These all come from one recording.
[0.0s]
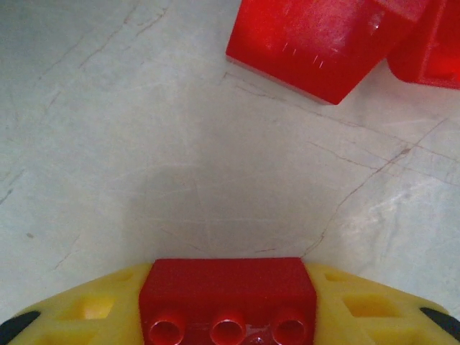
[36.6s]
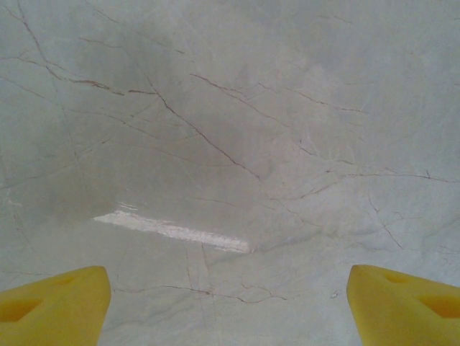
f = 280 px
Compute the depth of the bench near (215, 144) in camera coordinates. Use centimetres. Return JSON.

{"answer_cm": 12.1}

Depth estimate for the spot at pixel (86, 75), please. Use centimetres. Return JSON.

{"answer_cm": 9.7}

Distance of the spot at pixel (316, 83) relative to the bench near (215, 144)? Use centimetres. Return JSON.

{"answer_cm": 5.3}

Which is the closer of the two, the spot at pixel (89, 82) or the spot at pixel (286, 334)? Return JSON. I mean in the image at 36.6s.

{"answer": "spot at pixel (89, 82)"}

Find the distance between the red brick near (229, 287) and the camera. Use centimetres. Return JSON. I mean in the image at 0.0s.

{"answer_cm": 7.7}

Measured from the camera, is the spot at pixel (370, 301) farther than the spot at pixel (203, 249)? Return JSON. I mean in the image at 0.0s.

{"answer": false}

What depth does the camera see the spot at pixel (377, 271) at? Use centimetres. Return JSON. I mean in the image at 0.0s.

{"answer_cm": 9.3}

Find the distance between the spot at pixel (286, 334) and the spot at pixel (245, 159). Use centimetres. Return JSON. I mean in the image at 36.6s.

{"answer_cm": 12.5}

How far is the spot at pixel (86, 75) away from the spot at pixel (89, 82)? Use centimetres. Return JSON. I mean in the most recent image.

{"answer_cm": 0.2}

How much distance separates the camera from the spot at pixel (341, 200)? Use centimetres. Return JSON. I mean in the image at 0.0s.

{"answer_cm": 8.7}

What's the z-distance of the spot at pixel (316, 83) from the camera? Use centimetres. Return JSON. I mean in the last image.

{"answer_cm": 12.5}

